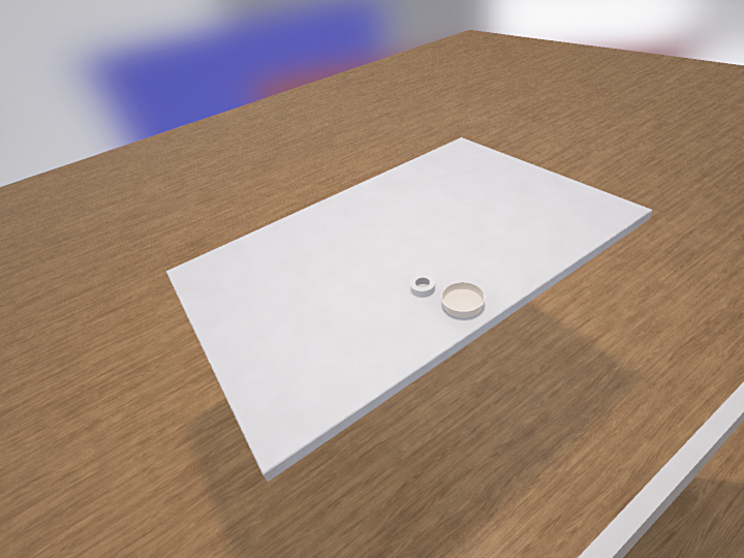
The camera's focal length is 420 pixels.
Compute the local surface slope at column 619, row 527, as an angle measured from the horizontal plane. 0 degrees.
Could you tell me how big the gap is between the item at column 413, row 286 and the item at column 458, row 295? 26 mm.
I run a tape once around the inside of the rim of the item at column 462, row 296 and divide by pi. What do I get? 83 mm.
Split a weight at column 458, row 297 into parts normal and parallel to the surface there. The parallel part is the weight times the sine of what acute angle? 0 degrees.
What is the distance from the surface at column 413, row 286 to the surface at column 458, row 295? 95 mm.
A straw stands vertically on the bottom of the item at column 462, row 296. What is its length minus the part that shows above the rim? 18 mm.
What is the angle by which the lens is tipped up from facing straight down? 49 degrees.
